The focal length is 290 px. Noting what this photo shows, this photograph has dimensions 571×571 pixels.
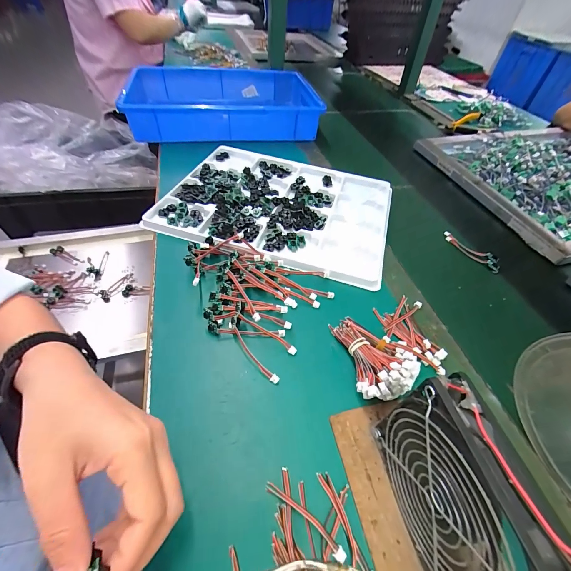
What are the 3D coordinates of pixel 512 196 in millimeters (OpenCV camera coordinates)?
(426, -166, 540)

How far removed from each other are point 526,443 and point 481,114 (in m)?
0.908

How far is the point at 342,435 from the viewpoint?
26.6 cm

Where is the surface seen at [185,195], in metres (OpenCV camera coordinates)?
(-0.166, -0.150, 0.479)

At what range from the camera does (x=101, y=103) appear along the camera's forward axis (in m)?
1.132

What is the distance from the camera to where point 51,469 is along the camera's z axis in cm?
14.8

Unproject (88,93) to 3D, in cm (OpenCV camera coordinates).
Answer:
(-79.8, -77.4, 116.2)

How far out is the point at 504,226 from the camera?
1.686 ft

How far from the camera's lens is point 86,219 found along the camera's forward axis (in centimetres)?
93.8

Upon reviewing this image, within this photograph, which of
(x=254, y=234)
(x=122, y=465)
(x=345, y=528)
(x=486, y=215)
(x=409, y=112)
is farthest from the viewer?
(x=409, y=112)

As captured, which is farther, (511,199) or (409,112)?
(409,112)

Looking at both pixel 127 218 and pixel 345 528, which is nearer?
pixel 345 528

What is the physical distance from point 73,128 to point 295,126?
2.681ft

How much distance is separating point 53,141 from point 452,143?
49.61 inches

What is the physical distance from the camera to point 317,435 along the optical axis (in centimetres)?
26.6

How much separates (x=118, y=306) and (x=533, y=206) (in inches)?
34.17

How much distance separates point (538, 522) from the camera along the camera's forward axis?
137 mm

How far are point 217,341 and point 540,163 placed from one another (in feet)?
2.315

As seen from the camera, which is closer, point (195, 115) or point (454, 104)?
point (195, 115)

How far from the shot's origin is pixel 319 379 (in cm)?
30.3

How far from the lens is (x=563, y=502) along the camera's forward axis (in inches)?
9.87

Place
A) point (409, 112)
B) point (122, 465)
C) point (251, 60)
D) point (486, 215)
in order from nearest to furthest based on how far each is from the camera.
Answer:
point (122, 465)
point (486, 215)
point (409, 112)
point (251, 60)

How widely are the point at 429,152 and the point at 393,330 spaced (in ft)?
1.688
